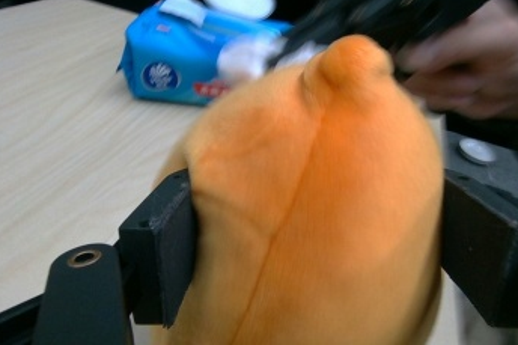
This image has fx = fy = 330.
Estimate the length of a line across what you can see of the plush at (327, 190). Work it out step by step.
Real size ≈ 6.3 cm
Opposite edges: (193, 190), (441, 190)
Apparent size = 441 − 193 = 248 px
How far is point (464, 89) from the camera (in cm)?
20.0
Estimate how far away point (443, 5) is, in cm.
14.7
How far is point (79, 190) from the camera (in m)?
0.237
